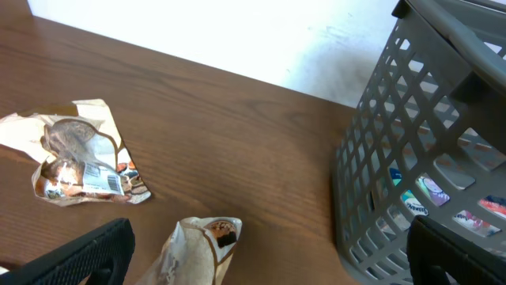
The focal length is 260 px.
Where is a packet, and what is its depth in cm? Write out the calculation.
Pixel: (66, 134)
Edges: (32, 179), (120, 136)
Size in pixels = sqrt((120 - 32)^2 + (179 - 136)^2) = 98 px
Real size ≈ 13.0 cm
Depth = focal length * real size / size in pixels = 260 * 13.0 / 98 = 34.5 cm
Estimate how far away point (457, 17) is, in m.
0.311
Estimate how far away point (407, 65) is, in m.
0.243
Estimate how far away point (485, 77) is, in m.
0.130
